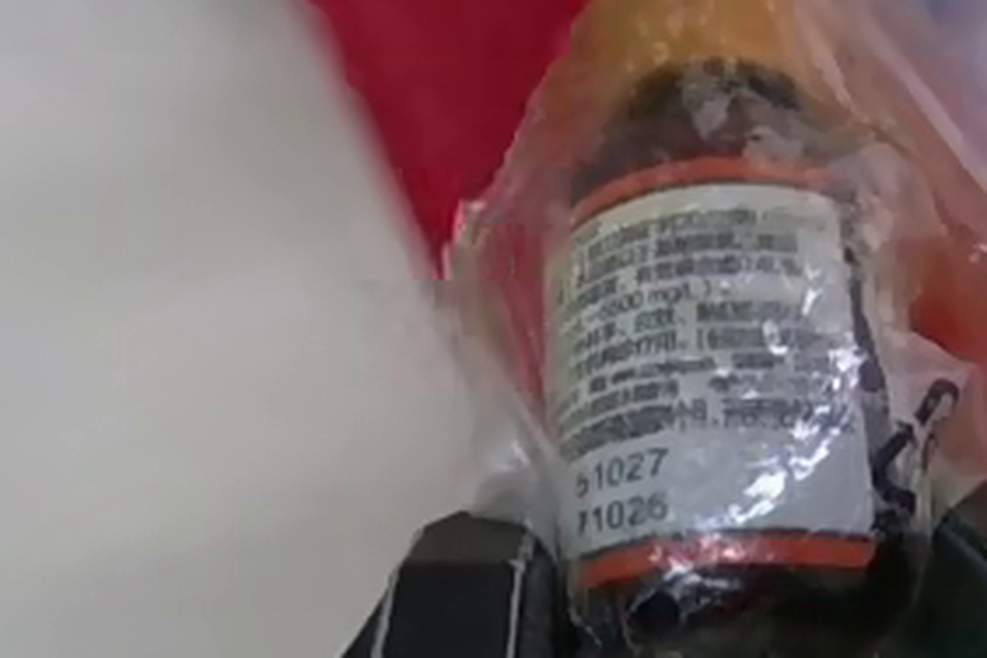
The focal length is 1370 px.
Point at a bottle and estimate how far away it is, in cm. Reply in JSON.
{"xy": [736, 446], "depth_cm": 8.2}
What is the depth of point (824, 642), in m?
0.08
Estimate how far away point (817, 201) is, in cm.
8.9
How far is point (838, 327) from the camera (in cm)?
8.5
